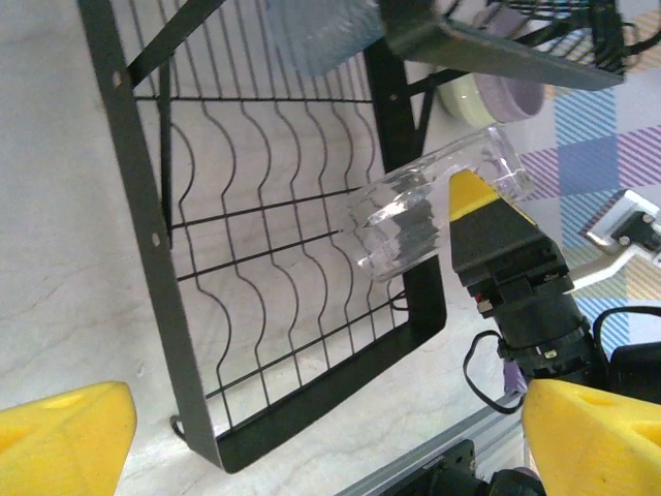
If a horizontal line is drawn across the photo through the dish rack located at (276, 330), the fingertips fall below it.
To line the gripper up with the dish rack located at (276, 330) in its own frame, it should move 1.7 inches left and 6.1 inches down.
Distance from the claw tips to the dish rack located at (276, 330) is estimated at 11.1 inches.
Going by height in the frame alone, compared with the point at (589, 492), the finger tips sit higher.
